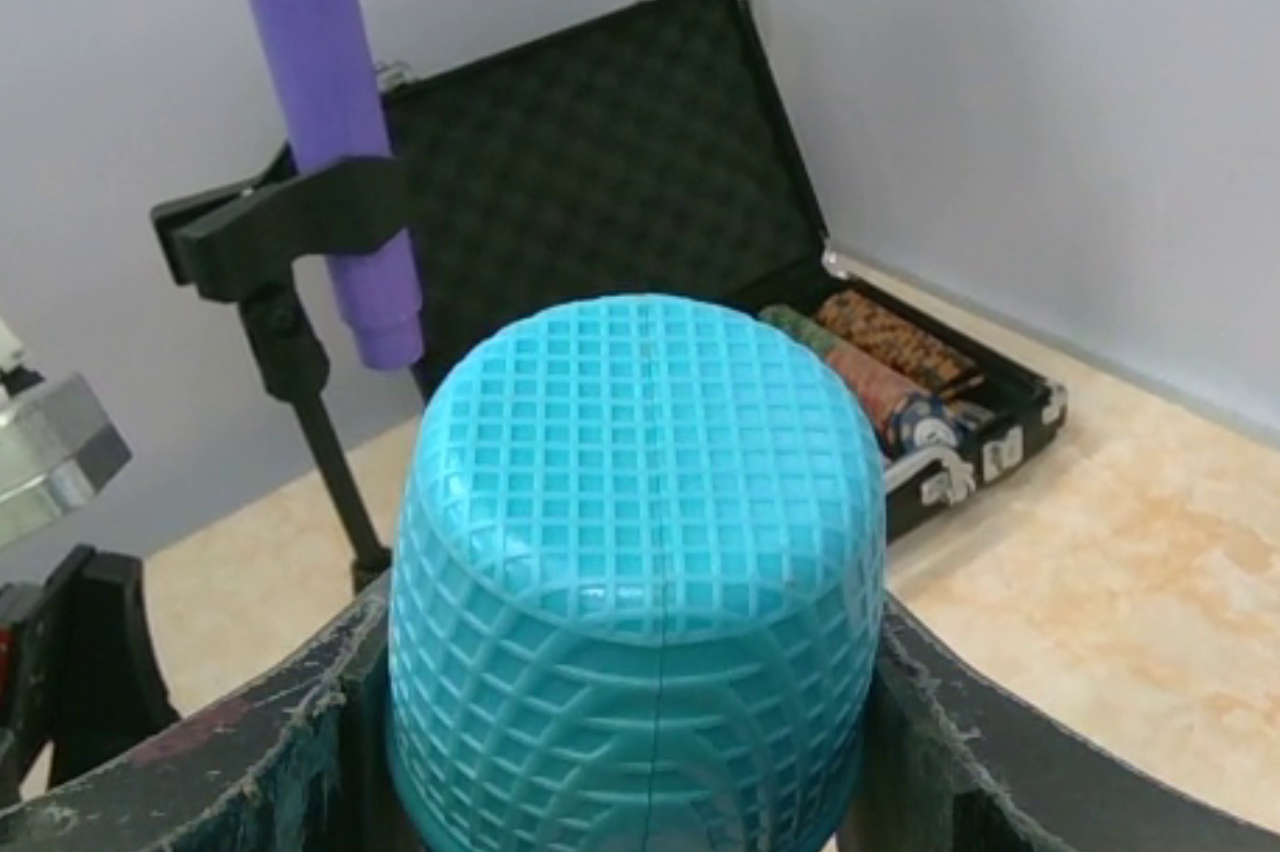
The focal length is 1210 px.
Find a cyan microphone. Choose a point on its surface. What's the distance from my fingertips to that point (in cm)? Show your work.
Where the fingertips would meet: at (636, 595), depth ≈ 14.9 cm
Cyan microphone: at (638, 560), depth ≈ 8.0 cm
Forward = object depth - fingertip depth = 8.0 - 14.9 = -6.9 cm
Right of the fingertips ≈ 0.2 cm
Down from the fingertips ≈ -1.2 cm
Straight-line distance = √(forward² + right² + down²) = √((-6.9)² + 0.2² + (-1.2)²) = 7.0 cm
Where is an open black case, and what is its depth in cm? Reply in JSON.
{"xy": [602, 169], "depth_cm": 77.1}
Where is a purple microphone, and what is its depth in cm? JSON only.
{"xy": [294, 1], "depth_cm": 37.7}
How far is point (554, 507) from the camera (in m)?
0.083
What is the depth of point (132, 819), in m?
0.074
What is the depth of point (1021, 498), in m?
0.680
